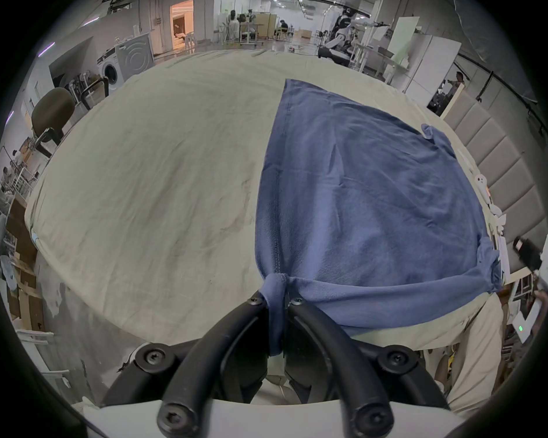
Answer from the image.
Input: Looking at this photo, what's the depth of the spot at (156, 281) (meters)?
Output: 0.116
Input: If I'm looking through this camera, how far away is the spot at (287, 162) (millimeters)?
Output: 187
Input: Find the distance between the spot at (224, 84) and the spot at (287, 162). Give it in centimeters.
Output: 29.4
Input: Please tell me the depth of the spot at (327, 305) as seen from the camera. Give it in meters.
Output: 0.136
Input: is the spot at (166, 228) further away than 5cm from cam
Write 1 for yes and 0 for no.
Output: 1
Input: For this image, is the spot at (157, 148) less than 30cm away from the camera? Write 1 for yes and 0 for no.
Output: 1
